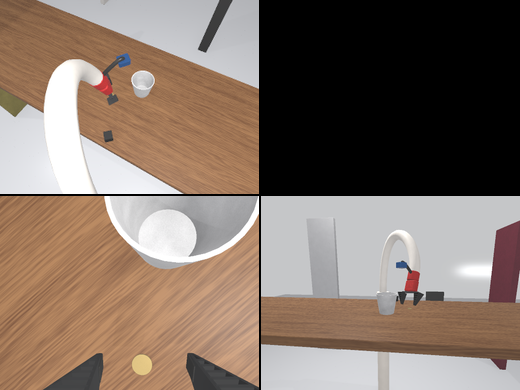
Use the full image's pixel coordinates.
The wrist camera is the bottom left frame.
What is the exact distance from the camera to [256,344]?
0.17m

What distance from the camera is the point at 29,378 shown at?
190mm

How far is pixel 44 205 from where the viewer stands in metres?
0.20

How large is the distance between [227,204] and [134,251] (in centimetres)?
8.8

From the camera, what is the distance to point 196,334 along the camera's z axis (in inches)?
7.01

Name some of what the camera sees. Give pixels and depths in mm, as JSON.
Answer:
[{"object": "cup", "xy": [181, 225], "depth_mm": 183}, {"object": "coin", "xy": [141, 364], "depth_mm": 179}]

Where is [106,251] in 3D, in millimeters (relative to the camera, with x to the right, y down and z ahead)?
(-24, -42, 192)

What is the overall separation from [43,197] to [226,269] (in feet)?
0.66

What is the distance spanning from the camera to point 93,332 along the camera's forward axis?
0.19 meters

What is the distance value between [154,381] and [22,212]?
221mm

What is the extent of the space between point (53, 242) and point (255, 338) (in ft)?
0.71

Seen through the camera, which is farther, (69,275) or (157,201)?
(69,275)

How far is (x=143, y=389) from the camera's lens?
0.18 metres

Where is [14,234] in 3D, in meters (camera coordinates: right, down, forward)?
(-0.122, -0.062, 0.203)

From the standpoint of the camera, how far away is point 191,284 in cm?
18.2

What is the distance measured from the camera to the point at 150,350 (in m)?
0.18
